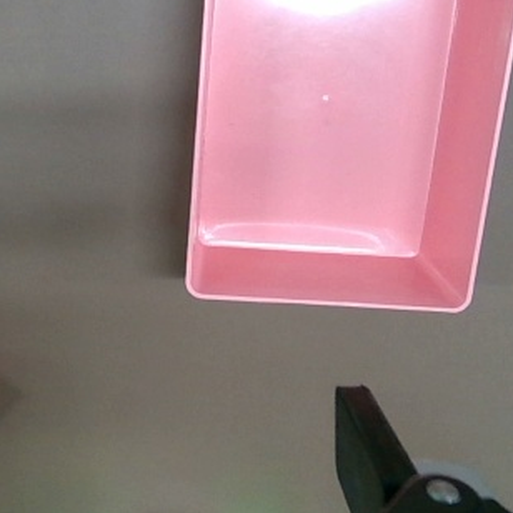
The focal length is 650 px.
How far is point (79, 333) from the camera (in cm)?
65.8
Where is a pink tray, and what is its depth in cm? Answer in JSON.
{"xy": [360, 19], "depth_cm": 58.3}
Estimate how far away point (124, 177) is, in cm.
61.9
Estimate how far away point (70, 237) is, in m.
0.634
